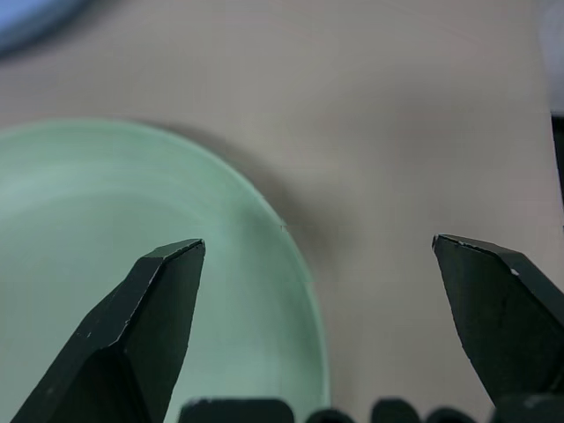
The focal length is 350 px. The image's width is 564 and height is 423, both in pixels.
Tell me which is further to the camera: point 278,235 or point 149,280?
point 278,235

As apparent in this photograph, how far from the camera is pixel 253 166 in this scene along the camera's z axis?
162 millimetres

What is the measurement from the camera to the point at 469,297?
0.282 feet

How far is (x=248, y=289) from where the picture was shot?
145mm

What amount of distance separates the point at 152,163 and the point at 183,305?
0.296ft

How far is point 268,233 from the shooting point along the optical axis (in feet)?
0.491

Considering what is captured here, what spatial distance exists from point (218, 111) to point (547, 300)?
148 mm

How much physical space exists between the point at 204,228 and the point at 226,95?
69 millimetres

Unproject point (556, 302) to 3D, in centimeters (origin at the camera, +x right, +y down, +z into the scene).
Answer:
(5.2, 1.7, 6.4)

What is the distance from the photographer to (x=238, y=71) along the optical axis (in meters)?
0.178

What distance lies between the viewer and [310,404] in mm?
131

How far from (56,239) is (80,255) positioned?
0.54 inches

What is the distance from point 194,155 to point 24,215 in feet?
0.271

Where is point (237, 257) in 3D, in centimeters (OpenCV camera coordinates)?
(-1.7, 2.0, 14.8)

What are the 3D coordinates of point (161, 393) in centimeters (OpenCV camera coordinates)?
(-2.4, 3.8, 7.2)

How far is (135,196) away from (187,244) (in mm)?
75

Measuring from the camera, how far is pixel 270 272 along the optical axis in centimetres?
14.6

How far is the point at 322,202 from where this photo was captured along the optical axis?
0.158m

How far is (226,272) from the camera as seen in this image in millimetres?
147

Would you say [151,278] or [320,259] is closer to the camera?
[151,278]
